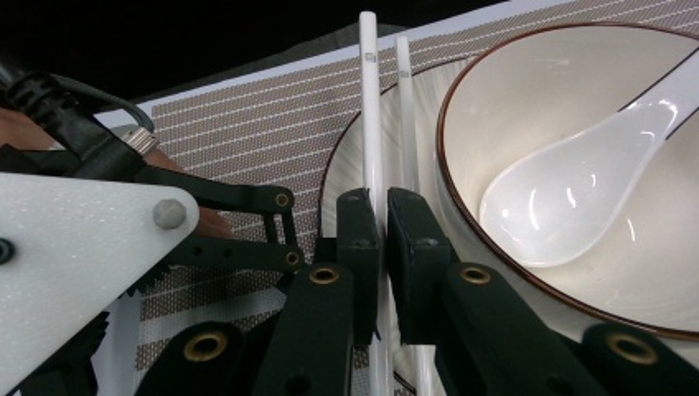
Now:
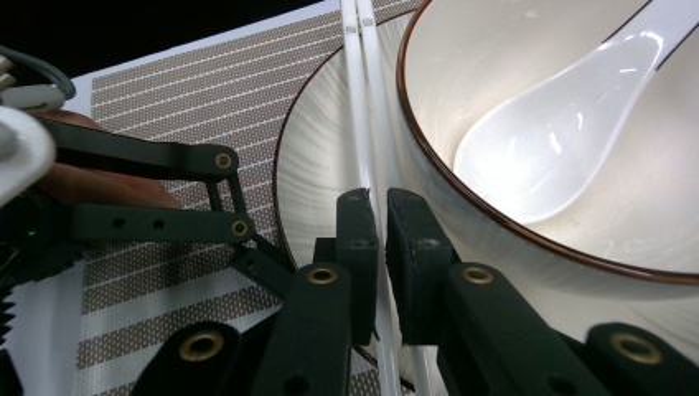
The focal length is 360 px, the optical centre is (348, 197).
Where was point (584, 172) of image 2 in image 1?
[598, 224]
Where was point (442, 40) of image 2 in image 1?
[474, 103]
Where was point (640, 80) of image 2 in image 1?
[653, 144]
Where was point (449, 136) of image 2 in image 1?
[476, 183]
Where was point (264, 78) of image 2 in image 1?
[306, 113]
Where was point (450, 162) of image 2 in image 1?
[476, 209]
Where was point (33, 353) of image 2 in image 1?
[98, 353]
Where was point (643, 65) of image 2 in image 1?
[657, 131]
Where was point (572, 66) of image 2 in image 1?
[590, 129]
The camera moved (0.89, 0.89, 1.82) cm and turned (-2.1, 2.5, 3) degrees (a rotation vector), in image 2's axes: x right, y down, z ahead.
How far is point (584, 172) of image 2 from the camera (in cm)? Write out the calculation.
Same point in image 1: (598, 224)
Lens distortion: small
Corrected for the turn = (598, 224) rotated by (2.1, -2.5, -3) degrees = (576, 198)
Disparity in y = 198 - 172 = 26 px
Pixels from centre = 198 - 197 = 1 px
Depth = (focal length * move down - pixels from centre * move ahead) / disparity = (360 * 0.89 - 1 * 1.82) / 26 = (320.4 - 1.82) / 26 = 318.58 / 26 = 12.3 cm
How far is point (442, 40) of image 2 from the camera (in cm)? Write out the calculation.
Same point in image 1: (474, 103)
Lens distortion: small
Corrected for the turn = (474, 103) rotated by (2.1, -2.5, -3) degrees = (452, 84)
Disparity in y = 84 - 40 = 44 px
Pixels from centre = 84 - 197 = -113 px
Depth = (focal length * move down - pixels from centre * move ahead) / disparity = (360 * 0.89 - (-113) * 1.82) / 44 = (320.4 - (-205.66)) / 44 = 526.06 / 44 = 12.0 cm
